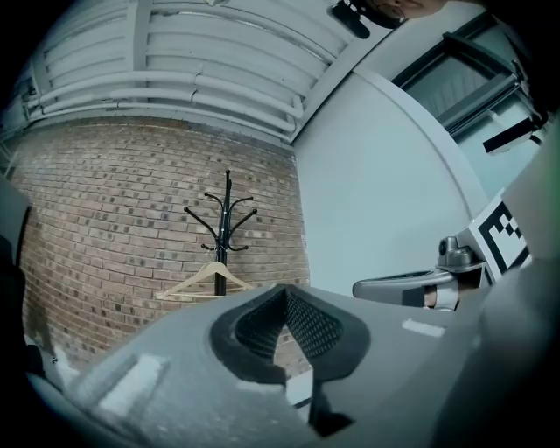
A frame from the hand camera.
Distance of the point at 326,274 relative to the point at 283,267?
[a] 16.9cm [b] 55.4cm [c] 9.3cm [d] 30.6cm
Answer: d
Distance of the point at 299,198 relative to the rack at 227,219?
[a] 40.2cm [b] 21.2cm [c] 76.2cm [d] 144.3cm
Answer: c
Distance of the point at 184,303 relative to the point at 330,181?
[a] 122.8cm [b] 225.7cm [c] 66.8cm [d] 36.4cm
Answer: a
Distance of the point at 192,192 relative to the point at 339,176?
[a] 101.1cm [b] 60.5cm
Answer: a
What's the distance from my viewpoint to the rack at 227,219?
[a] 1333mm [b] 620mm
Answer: b
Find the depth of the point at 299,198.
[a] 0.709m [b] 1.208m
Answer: b
